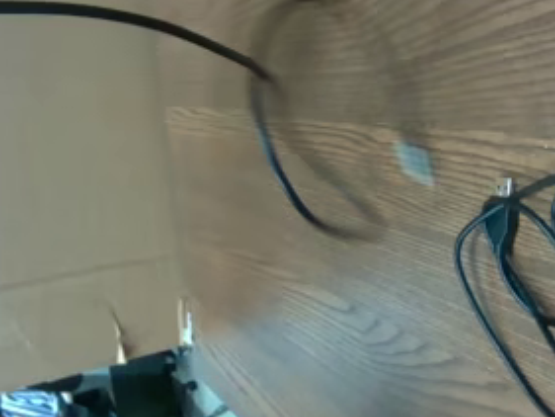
**Could you estimate how far the spot at (390, 194) is from the camera (millimetres)?**
about 490 mm

**From the camera's point of view, is the spot at (524, 242) more than 160 mm away? Answer yes or no.**
yes

**The spot at (465, 163) nearer to the lens than the spot at (64, 297)? Answer yes or no.**
yes

**From the camera, how far is the spot at (28, 196) (millimetres)?**
about 878 mm

**What is the distance between the camera and the spot at (119, 388) (millimetres)?**
about 4474 mm

**In the actual world, the spot at (524, 242) is how far from the spot at (119, 388) (millimetres)?**
about 4453 mm

**Tell me the distance between the spot at (390, 194) and the spot at (64, 297). (Unit: millimetres)**
about 595 mm

